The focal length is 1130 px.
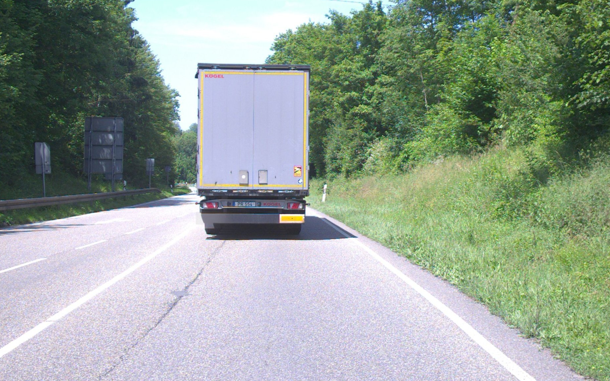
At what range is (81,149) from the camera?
74.1 metres

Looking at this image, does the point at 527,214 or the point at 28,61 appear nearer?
the point at 527,214

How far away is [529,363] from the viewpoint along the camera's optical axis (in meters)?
8.99

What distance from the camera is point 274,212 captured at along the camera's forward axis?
27.3 meters

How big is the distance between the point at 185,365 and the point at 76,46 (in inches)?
1970

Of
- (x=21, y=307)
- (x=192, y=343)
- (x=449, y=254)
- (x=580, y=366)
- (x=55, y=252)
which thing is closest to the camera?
(x=580, y=366)

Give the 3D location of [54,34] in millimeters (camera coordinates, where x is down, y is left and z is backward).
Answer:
(-7368, 11887, -53838)

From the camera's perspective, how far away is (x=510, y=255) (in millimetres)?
19299

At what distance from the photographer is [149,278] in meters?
15.9

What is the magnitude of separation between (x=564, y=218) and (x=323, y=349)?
35.9ft

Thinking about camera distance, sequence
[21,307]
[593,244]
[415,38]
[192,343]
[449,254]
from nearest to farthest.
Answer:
[192,343]
[21,307]
[593,244]
[449,254]
[415,38]

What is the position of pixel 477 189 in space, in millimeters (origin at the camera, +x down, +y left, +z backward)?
(-22, -4538, -29835)

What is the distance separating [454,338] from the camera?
34.2ft

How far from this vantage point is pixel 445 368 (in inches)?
346

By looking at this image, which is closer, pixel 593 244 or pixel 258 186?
pixel 593 244

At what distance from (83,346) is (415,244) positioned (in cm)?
1288

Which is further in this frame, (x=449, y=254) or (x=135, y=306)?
(x=449, y=254)

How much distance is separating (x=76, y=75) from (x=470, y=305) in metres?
48.7

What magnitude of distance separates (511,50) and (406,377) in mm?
32105

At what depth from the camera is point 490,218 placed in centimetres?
2544

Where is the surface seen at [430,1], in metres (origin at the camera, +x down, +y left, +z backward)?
(-10.60, -7.12, -63.99)

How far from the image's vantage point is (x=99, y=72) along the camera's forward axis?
64.6 meters

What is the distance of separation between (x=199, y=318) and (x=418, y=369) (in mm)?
3474
